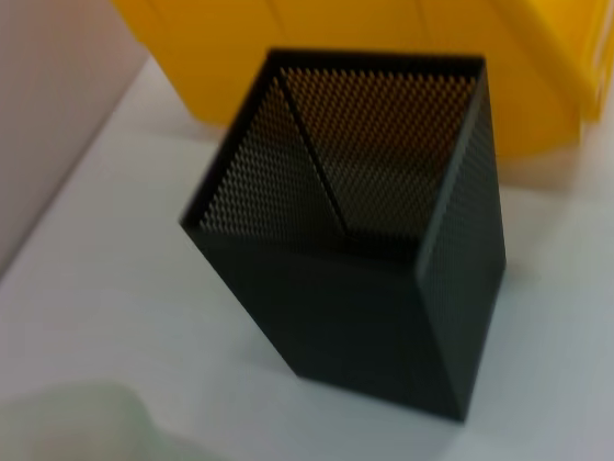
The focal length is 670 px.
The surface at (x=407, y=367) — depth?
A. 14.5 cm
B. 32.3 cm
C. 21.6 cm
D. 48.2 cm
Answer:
C
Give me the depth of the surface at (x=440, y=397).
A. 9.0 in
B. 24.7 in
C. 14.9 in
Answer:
A
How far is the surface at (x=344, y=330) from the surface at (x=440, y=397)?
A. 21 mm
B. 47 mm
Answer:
B
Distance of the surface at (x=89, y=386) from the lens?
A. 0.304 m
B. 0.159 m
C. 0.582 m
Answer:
A
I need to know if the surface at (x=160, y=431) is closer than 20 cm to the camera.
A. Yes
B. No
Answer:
B
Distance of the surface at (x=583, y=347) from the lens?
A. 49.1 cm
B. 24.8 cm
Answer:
B
